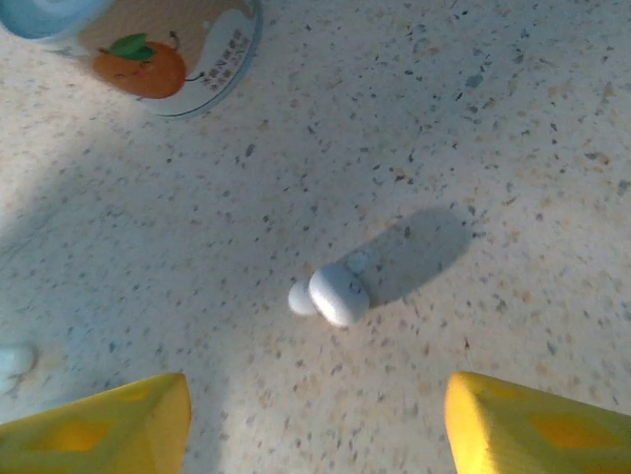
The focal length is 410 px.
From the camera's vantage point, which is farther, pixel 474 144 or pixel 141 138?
pixel 141 138

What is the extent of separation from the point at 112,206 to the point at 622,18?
204 mm

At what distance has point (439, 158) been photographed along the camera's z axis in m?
0.137

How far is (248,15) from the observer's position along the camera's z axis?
0.163m

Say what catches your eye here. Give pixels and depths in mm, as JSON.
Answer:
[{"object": "orange-print cup", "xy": [151, 38], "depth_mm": 136}]

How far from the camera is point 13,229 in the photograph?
0.217 meters

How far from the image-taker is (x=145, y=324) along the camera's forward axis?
17.3cm

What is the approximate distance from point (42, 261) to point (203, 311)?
0.103 meters

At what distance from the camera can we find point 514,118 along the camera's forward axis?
5.11 inches

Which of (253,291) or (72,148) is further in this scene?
(72,148)

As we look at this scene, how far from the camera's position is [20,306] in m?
0.206

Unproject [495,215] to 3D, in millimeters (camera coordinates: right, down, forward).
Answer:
(56, -7, 128)

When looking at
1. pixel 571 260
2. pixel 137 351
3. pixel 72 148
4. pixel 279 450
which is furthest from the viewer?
pixel 72 148

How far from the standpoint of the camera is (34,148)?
220mm

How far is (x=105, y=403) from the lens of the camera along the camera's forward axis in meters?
0.074

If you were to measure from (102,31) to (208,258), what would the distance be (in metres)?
0.086

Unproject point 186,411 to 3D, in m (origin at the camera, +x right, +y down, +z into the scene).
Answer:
(-0.029, 0.039, 0.091)

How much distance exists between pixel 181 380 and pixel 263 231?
0.256 feet
